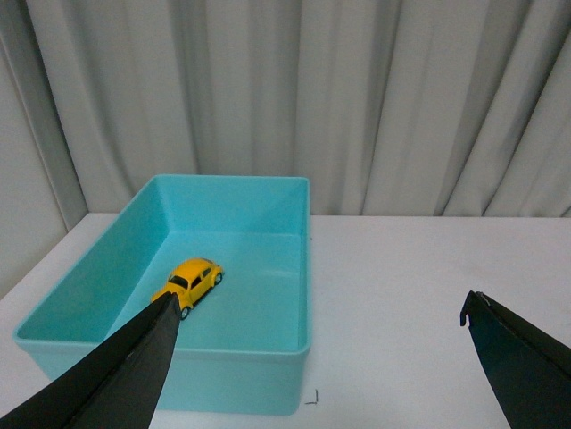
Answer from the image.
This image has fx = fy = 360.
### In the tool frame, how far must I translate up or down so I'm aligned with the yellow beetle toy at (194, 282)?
down by 20.2 centimetres

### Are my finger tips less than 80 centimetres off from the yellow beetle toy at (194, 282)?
yep

